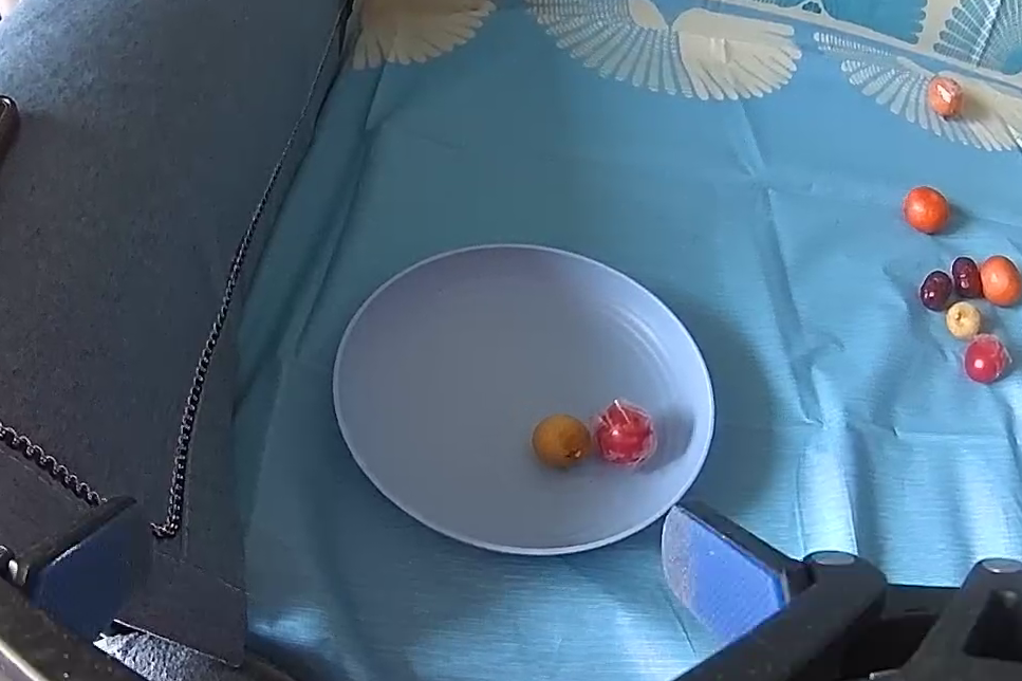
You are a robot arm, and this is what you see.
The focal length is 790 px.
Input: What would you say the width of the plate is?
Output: approximately 19.4 centimeters
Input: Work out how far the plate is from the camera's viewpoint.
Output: approximately 42.8 centimeters
